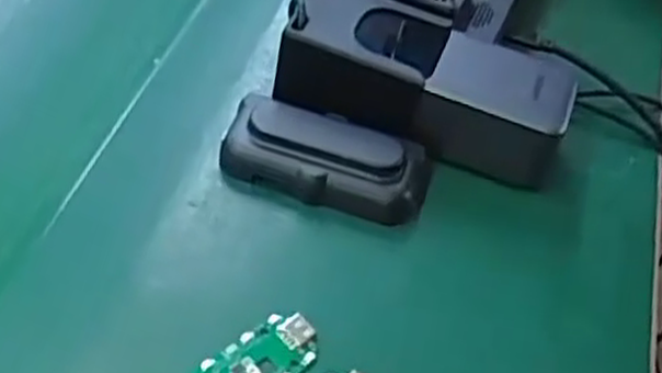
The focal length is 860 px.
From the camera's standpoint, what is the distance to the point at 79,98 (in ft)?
1.68

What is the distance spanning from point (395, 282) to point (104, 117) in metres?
0.20

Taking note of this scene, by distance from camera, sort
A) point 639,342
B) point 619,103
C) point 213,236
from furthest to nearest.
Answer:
1. point 619,103
2. point 213,236
3. point 639,342

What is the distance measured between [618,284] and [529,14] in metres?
0.27

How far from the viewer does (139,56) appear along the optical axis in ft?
1.76

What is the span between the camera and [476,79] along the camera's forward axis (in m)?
0.45

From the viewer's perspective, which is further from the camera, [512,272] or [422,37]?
[422,37]

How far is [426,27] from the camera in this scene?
18.60 inches

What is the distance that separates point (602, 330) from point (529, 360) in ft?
0.12

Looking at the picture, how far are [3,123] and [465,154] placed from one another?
0.866 ft

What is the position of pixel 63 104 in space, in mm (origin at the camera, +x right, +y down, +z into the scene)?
(-160, -49, 508)

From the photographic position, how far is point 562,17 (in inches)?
24.55

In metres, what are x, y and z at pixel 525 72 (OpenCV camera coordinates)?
(0.105, -0.062, 0.462)

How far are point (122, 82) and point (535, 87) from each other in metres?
0.25

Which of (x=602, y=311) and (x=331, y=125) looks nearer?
(x=602, y=311)

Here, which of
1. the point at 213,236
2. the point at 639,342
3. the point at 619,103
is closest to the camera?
the point at 639,342

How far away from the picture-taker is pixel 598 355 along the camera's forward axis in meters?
0.39

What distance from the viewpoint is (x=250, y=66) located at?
0.51m

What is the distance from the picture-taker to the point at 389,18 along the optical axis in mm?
476

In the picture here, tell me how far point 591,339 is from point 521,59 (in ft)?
0.52

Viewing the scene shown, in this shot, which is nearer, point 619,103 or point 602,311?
point 602,311

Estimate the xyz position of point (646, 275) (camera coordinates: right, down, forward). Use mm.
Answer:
(153, 43, 419)

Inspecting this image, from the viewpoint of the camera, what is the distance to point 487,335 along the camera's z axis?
40.2 centimetres
